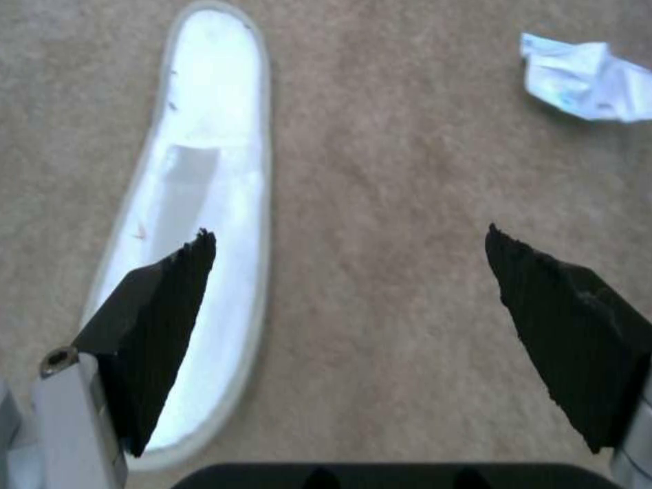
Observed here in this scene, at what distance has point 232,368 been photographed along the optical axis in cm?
21.0

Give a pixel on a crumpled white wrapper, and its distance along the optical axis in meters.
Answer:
(586, 75), 0.325 meters

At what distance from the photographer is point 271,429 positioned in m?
0.221

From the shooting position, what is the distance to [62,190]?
0.780 ft

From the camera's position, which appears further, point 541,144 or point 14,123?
point 541,144

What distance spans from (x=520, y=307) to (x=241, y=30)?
0.265 metres

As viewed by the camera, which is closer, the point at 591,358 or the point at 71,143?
the point at 591,358

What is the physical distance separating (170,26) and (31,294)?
0.190 meters

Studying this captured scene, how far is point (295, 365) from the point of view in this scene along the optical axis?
0.234 metres

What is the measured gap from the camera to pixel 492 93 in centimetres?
33.0

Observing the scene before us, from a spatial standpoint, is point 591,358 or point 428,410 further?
point 428,410

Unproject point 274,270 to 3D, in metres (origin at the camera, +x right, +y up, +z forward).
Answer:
(-0.038, -0.014, 0.249)

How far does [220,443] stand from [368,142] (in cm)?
21.0

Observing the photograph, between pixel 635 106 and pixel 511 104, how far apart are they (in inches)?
4.07

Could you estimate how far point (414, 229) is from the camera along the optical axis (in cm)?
27.8

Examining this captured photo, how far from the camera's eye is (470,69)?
1.093 feet

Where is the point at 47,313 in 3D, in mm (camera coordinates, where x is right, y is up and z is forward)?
(-182, -34, 217)

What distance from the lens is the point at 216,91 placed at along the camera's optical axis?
257 millimetres
